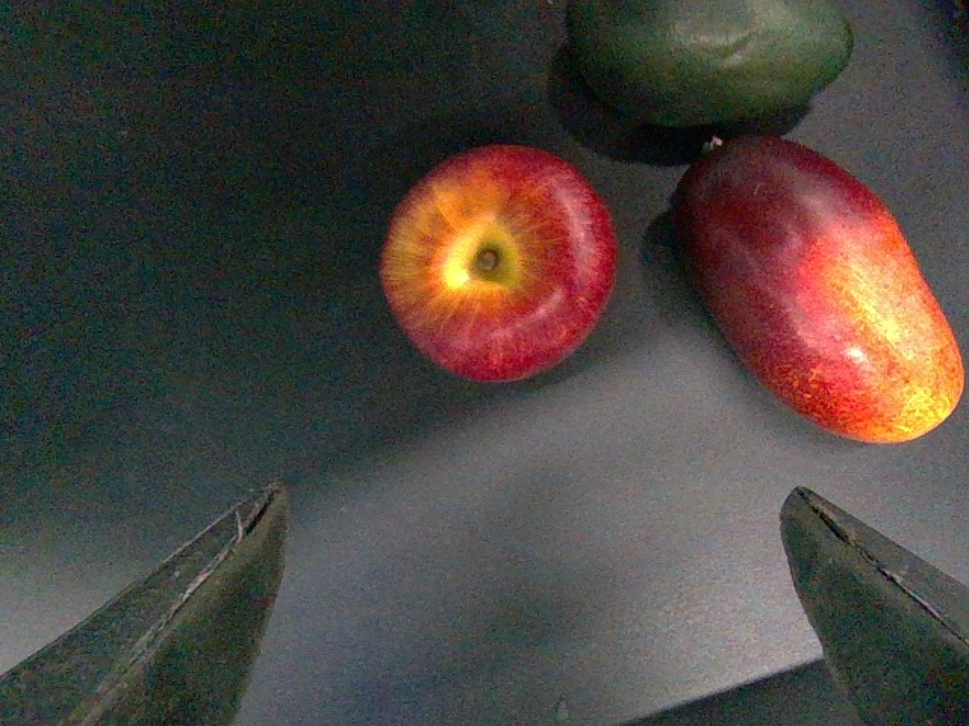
If sunlight bounced off a mirror at the apple at (500, 256) and landed on the green fruit at (668, 61), which way in the frame would the reflected light travel, left or right? Answer: right
Which side of the green fruit at (668, 61), right or left, should a spoon go if it must sit between the green fruit at (668, 61) and the apple at (500, 256) in the picture? Answer: left
